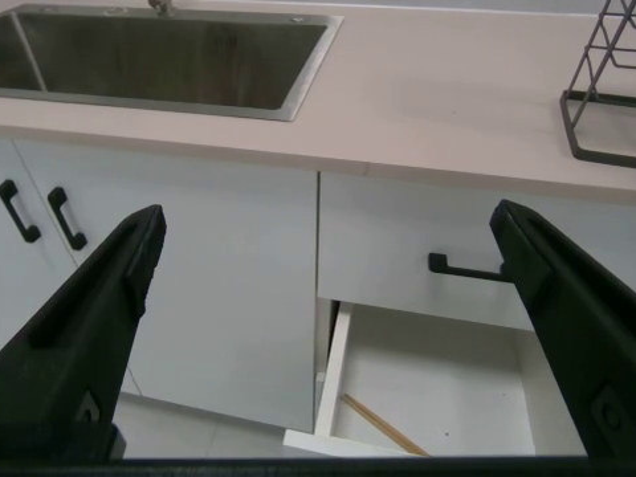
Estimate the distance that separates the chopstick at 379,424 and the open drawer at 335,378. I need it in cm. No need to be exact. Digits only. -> 15
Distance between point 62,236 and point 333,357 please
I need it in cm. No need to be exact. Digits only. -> 44
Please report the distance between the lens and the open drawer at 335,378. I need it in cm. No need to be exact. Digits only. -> 57
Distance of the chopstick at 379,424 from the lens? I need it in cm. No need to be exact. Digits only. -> 66
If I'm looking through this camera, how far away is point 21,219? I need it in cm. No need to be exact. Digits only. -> 61
